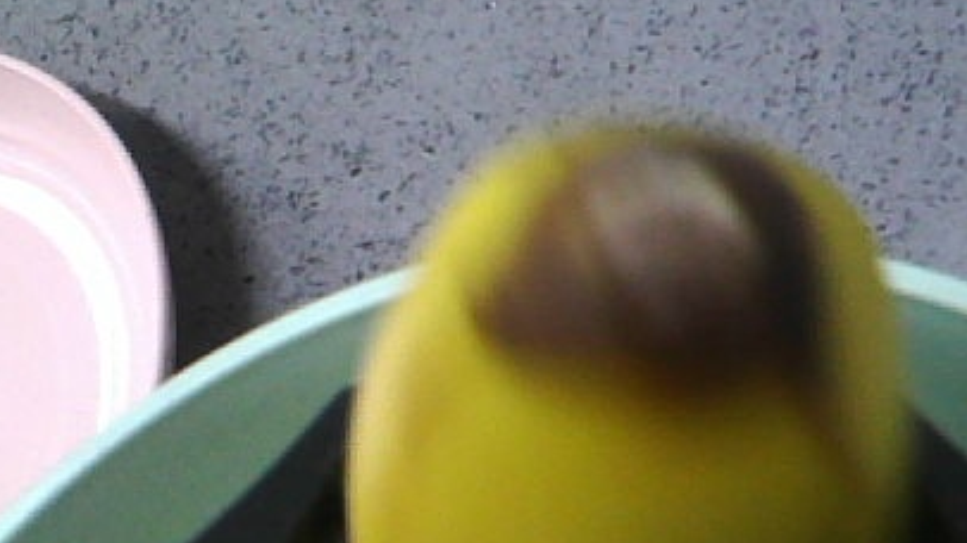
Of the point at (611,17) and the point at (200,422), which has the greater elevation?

the point at (200,422)

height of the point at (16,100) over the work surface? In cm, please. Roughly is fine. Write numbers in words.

two centimetres

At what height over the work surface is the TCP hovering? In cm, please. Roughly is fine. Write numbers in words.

ten centimetres

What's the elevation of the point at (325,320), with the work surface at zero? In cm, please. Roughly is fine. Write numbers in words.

nine centimetres

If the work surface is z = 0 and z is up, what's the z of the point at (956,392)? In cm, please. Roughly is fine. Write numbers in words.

eight centimetres

